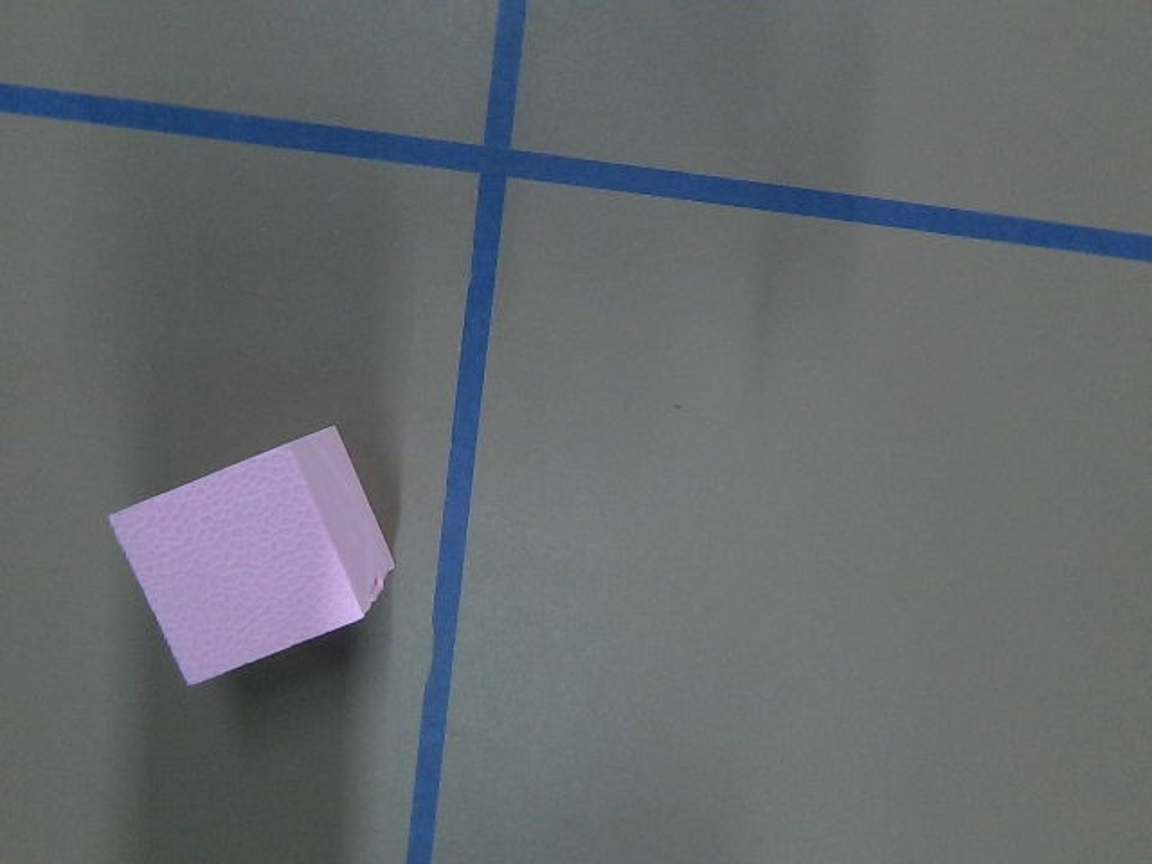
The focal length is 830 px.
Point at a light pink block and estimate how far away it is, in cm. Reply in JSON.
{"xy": [254, 558], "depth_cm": 26.3}
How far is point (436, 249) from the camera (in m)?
0.32
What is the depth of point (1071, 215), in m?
0.33
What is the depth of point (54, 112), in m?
0.30
